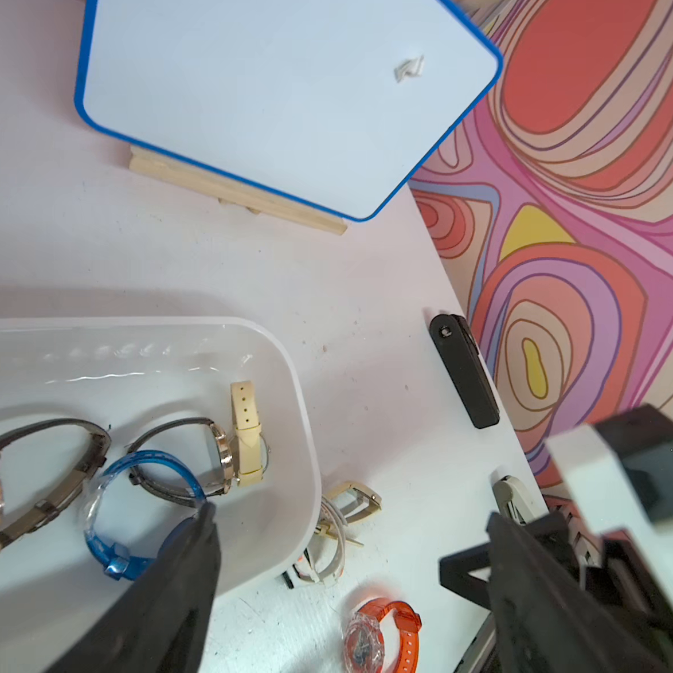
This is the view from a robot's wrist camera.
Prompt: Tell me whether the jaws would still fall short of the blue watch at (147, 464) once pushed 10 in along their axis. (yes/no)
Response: No.

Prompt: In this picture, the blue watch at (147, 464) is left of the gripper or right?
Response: That's left.

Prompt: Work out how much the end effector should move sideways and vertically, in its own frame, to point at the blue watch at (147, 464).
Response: Move 5.5 in to the left and 4.5 in down.

